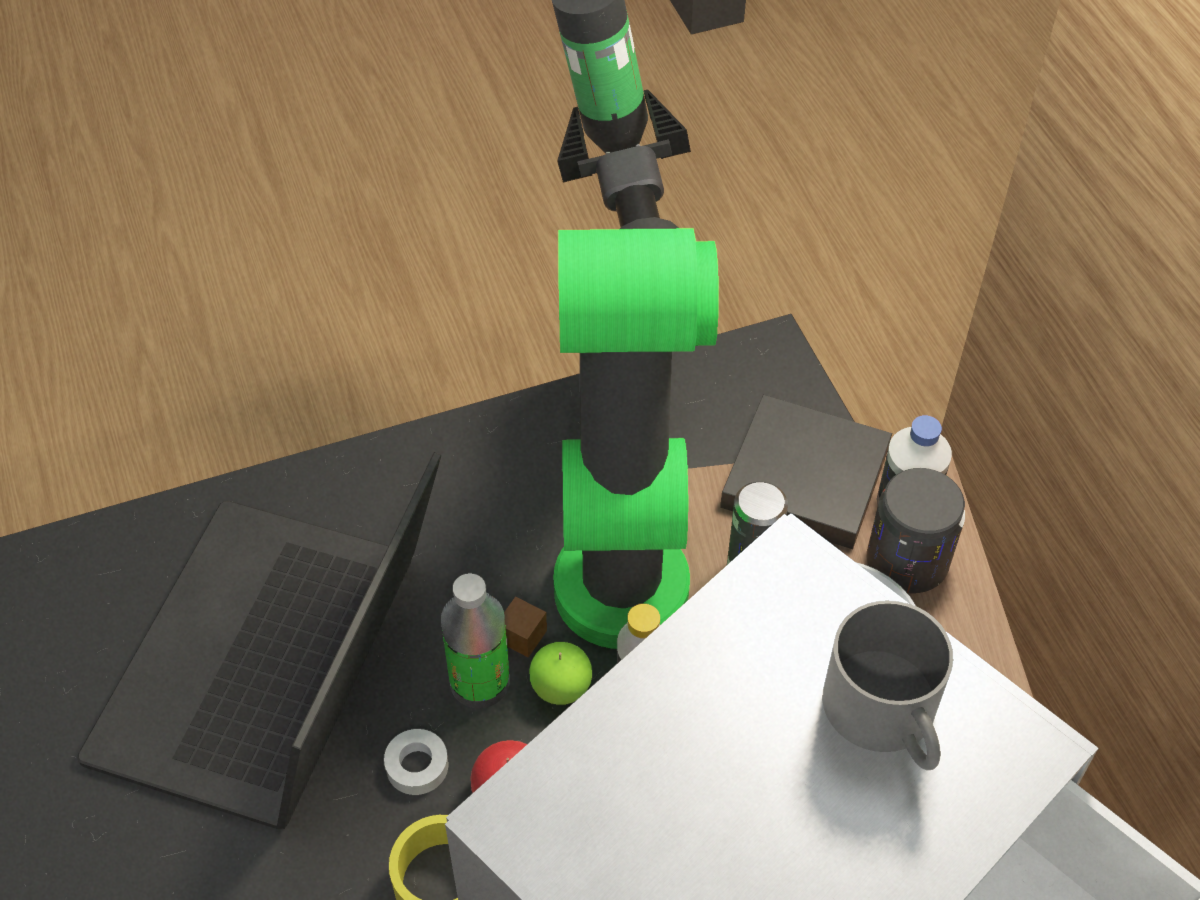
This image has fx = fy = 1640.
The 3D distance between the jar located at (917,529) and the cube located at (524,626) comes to 1.3 ft.
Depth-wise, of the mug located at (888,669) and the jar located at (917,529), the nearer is the mug.
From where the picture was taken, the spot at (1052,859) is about 4.4 ft away.
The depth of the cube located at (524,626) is 5.4 ft.
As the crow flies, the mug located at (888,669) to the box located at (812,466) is 1.7 ft.
